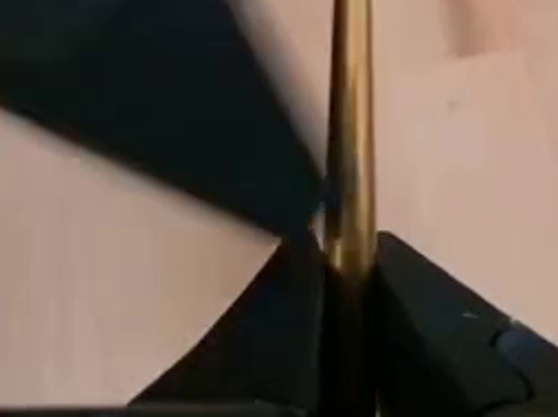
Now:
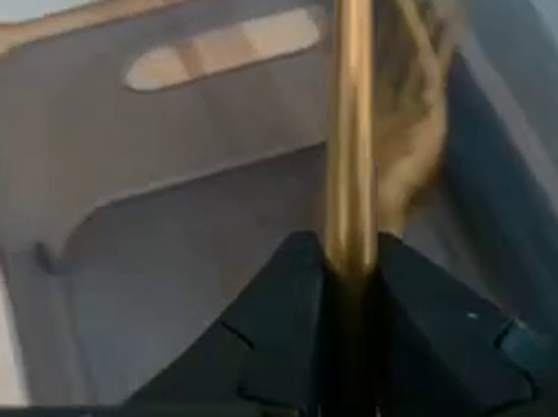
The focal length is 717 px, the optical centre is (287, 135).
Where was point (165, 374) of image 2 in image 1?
on the gripper
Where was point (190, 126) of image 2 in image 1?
out of view
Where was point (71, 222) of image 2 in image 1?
out of view
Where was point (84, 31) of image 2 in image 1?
out of view
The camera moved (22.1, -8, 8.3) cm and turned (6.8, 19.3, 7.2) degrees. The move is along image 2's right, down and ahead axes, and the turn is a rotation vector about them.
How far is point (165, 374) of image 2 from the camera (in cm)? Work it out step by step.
In image 1: it moves with the camera, so can't triangulate
Estimated depth ≈ 6.4 cm
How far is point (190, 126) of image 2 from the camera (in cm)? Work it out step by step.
In image 1: out of view, so can't triangulate
Estimated depth ≈ 24.4 cm
